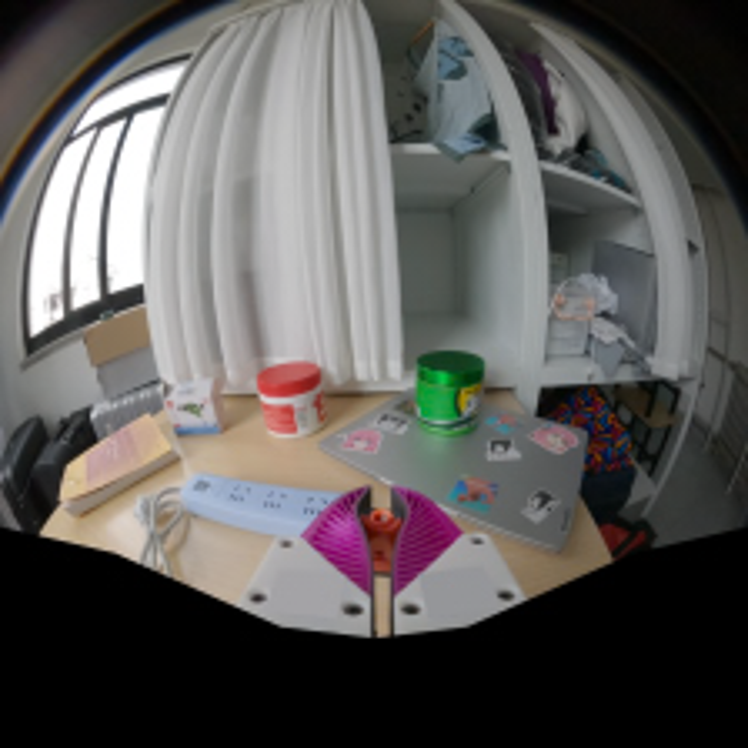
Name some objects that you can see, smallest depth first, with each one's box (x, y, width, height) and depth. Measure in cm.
- white power strip: [180, 474, 157, 64], 24.2 cm
- silver laptop: [321, 391, 267, 160], 27.7 cm
- green plastic jar: [414, 351, 70, 83], 34.0 cm
- white jar with red lid: [257, 361, 70, 76], 38.9 cm
- small white box: [164, 377, 60, 57], 41.1 cm
- white curtain: [147, 0, 254, 391], 44.3 cm
- white plastic basket: [544, 277, 50, 80], 46.8 cm
- colorful patterned bag: [548, 387, 86, 87], 54.8 cm

